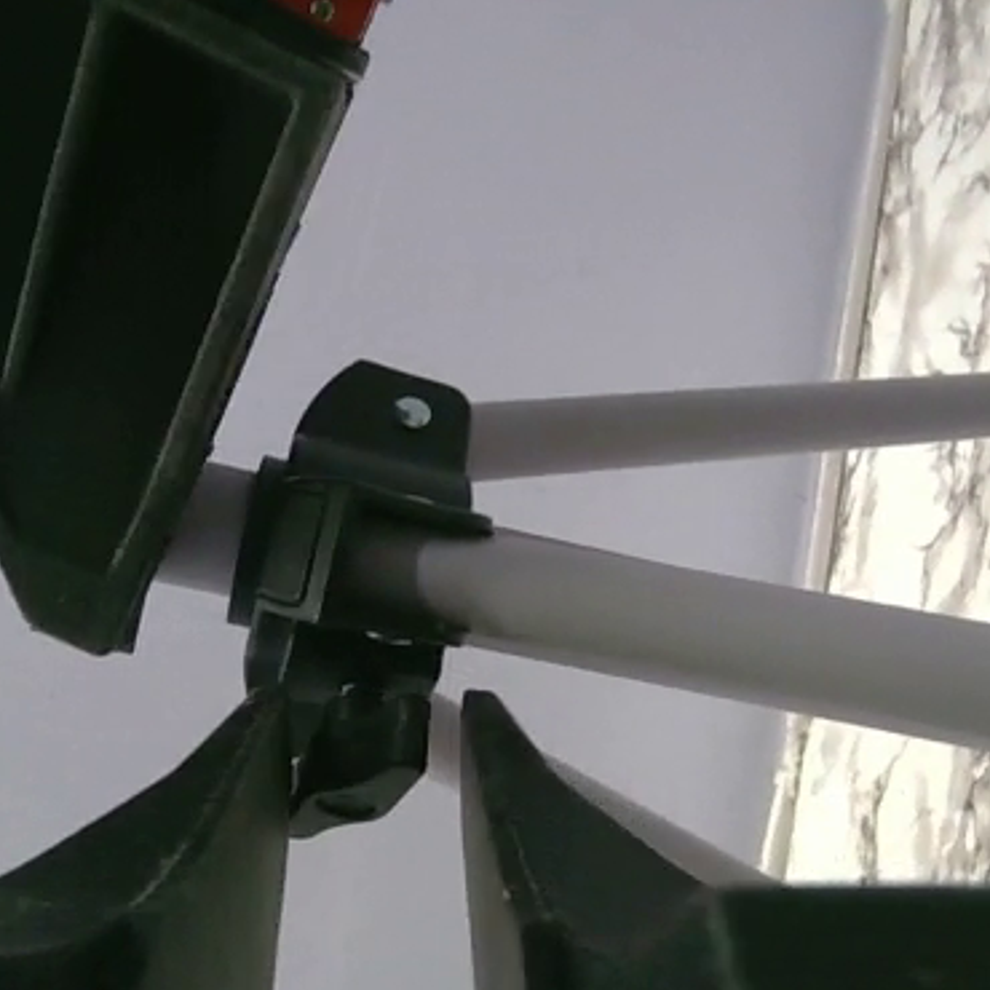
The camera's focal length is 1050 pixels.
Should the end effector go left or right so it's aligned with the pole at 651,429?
right
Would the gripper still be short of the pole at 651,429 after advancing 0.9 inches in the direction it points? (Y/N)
Y.
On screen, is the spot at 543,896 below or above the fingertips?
Below.
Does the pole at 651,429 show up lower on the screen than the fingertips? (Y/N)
N.
